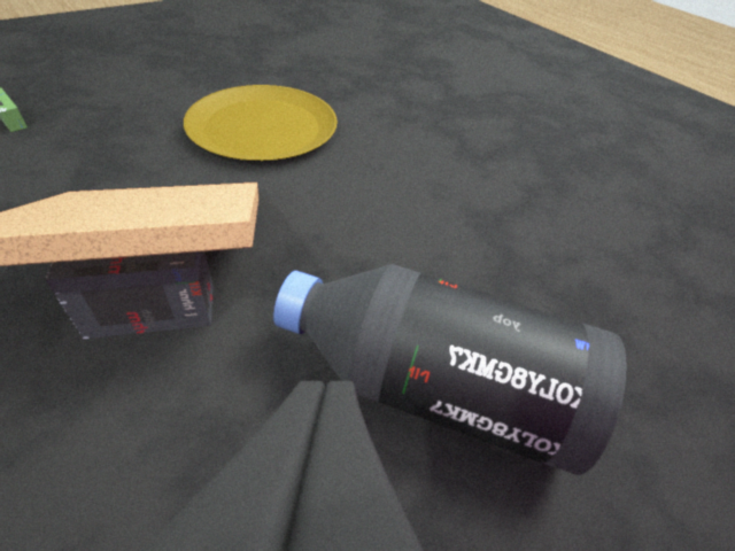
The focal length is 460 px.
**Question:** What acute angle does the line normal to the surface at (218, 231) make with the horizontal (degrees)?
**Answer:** 29 degrees

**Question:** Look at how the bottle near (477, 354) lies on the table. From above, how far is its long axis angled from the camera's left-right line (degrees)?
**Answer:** 20 degrees

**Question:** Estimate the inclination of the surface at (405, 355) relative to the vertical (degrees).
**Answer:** 42 degrees

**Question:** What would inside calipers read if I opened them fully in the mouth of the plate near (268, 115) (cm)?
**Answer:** 12.9cm

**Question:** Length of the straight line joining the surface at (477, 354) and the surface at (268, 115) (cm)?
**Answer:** 32.9cm

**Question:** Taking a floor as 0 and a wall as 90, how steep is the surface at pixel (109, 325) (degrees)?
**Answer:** 90 degrees

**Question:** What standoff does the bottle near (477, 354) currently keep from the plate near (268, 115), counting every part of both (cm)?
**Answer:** 15.5cm

